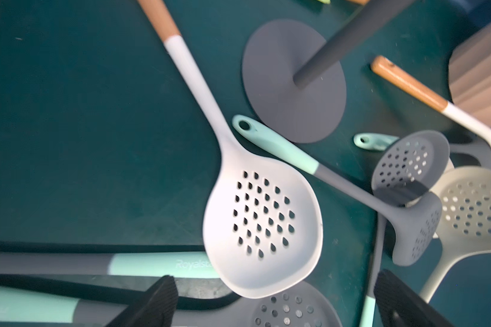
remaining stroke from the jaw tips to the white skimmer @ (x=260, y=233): 8 cm
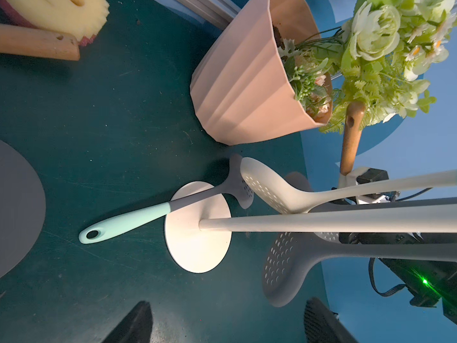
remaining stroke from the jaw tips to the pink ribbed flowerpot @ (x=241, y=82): 24 cm
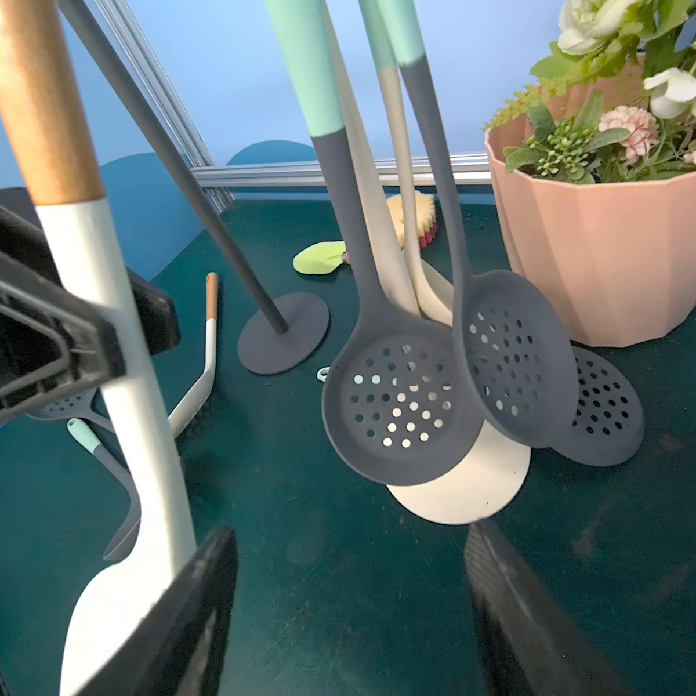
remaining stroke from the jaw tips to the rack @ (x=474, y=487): 18 cm
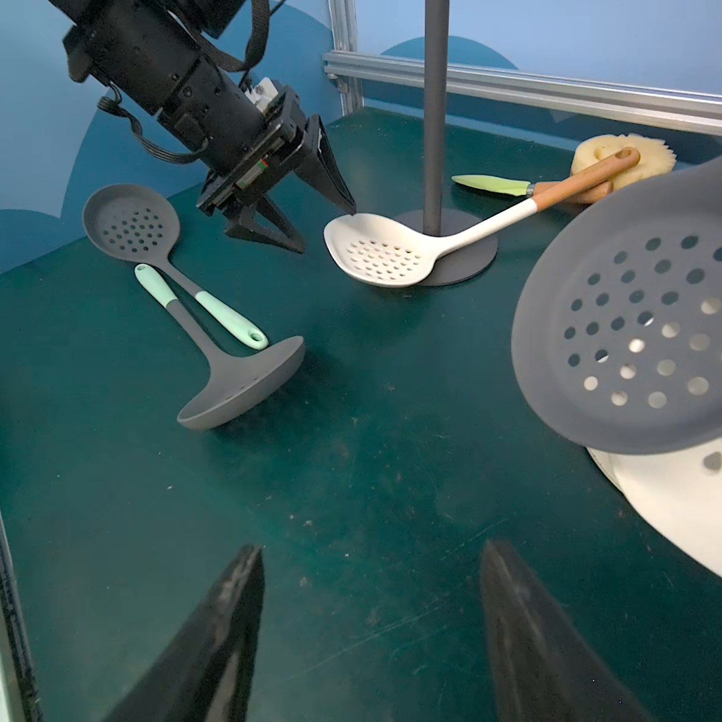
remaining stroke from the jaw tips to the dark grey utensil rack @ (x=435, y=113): 33 cm
